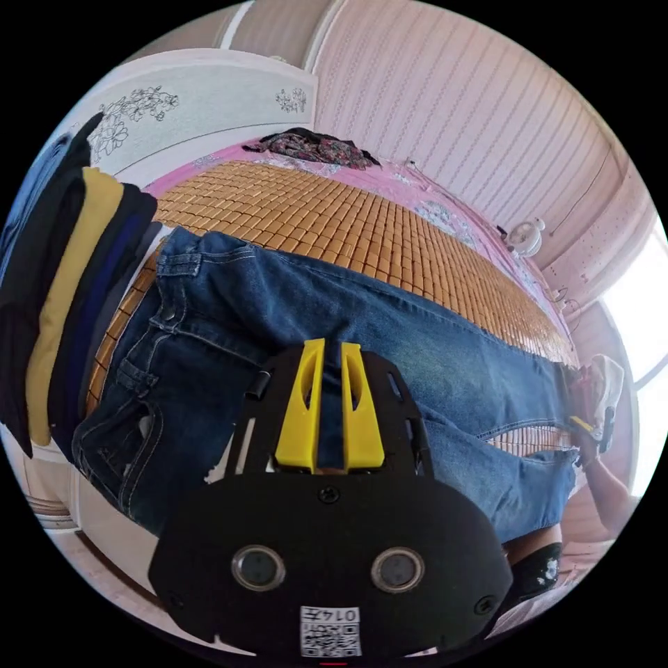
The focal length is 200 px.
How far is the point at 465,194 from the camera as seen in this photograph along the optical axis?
1.399 metres

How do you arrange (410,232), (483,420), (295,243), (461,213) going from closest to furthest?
1. (483,420)
2. (295,243)
3. (410,232)
4. (461,213)

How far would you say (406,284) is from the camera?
39.5cm

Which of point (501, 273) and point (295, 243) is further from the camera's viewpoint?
point (501, 273)

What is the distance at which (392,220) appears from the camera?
1.791 feet

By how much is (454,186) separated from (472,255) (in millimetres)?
1541

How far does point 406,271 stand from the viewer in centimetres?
41.6

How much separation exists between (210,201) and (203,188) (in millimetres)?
127

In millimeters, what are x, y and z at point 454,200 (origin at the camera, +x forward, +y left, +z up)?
(1146, -939, 1114)

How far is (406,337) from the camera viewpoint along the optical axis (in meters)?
0.310

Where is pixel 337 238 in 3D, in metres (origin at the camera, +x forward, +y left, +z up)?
(0.409, -0.004, 0.231)

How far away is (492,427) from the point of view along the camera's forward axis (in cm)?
28.1

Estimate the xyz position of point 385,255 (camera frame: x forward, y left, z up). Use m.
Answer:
(0.425, -0.117, 0.198)

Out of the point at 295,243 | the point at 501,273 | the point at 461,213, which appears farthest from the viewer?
the point at 461,213

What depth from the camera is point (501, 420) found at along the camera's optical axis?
295 mm

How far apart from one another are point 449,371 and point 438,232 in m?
0.626

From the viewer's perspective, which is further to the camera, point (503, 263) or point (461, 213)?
point (461, 213)

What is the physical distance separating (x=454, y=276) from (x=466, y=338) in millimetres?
233

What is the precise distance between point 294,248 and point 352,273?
13.3 centimetres

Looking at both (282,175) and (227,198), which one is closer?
(227,198)

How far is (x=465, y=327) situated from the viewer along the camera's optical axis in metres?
0.378

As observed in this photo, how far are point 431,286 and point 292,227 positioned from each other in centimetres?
34.9

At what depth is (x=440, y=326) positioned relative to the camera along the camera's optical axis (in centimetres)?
34.9
